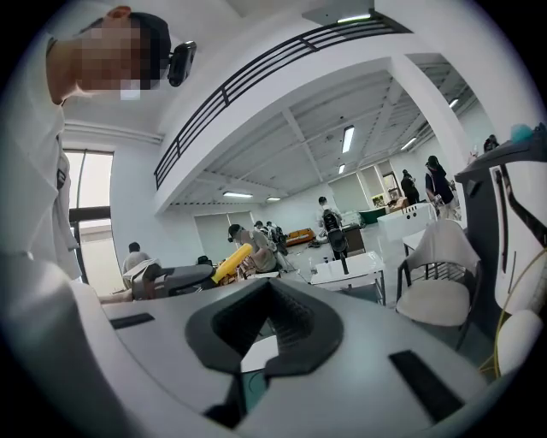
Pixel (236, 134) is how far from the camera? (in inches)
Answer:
59.4 in
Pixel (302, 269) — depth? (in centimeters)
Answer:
325.0 cm
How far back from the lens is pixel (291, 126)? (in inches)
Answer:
69.1 in
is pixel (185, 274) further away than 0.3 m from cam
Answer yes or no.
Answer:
no
